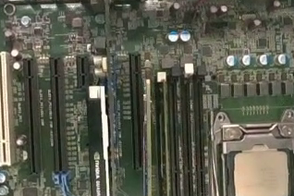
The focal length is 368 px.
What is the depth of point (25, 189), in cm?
28.8
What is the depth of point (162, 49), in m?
0.290
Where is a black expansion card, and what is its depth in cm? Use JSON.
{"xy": [100, 159], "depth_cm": 22.1}
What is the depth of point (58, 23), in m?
0.288
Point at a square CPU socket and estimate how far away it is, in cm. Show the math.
Location: (261, 177)
Edges: (233, 176), (288, 176)
Size in pixels = 288 − 233 = 55 px
True size ≈ 4.5 cm
Distance = focal length × true size / size in pixels = 368 × 4.5 / 55 = 30.1 cm
